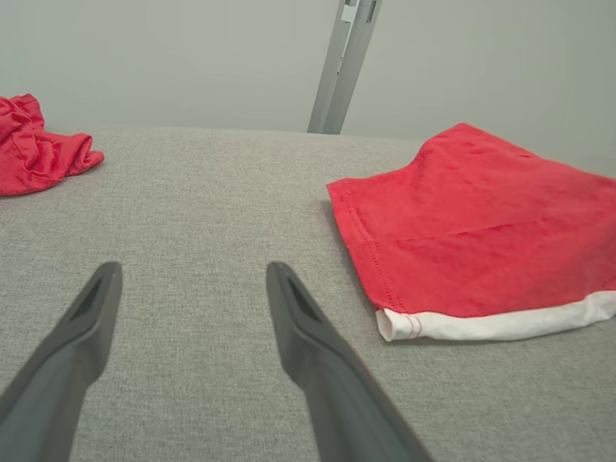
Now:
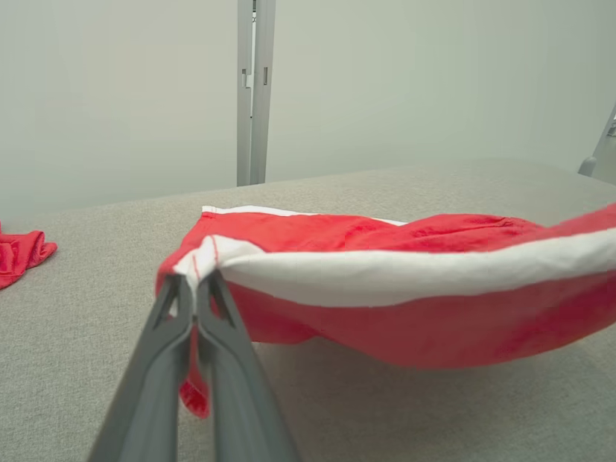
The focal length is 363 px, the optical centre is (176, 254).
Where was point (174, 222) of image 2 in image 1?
[244, 156]
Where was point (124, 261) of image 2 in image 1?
[181, 188]
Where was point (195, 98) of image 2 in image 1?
[285, 24]
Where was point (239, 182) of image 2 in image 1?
[310, 128]
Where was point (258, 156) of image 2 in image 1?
[339, 105]
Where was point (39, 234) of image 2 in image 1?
[86, 138]
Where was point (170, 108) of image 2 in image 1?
[254, 31]
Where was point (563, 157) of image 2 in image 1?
out of view
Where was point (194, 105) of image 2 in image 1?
[282, 32]
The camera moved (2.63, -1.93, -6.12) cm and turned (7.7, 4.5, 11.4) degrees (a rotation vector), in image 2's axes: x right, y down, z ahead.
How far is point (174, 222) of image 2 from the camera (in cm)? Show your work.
Match in image 1: (244, 156)
Lens distortion: small
Corrected for the turn = (244, 156) rotated by (-7.7, -4.5, -11.4) degrees = (198, 199)
Shift in x = 198 - 174 = 24 px
Pixels from centre = 198 - 176 = 22 px
Depth = (focal length * move right - pixels from centre * move ahead) / shift = (363 * 2.63 - 22 * (-6.12)) / 24 = (954.69 - (-134.64)) / 24 = 1089.33 / 24 = 45.4 cm
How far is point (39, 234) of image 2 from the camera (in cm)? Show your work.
Match in image 1: (86, 138)
Lens distortion: small
Corrected for the turn = (86, 138) rotated by (-7.7, -4.5, -11.4) degrees = (42, 210)
Shift in y = 210 - 234 = -24 px
Pixels from centre = 210 - 254 = -44 px
Depth = (focal length * move down - pixels from centre * move ahead) / shift = (363 * (-1.93) - (-44) * (-6.12)) / (-24) = (-700.59 - 269.28) / (-24) = -969.87 / (-24) = 40.4 cm
